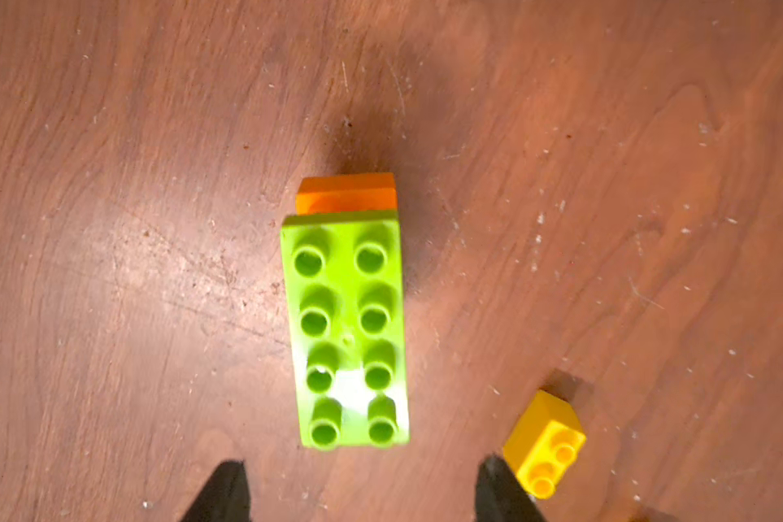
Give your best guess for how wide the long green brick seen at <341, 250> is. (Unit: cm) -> About 3.1 centimetres across.
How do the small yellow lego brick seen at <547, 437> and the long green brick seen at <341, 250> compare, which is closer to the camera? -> Going with the long green brick.
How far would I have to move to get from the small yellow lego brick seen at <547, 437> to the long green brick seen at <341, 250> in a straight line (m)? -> Close to 0.128 metres.
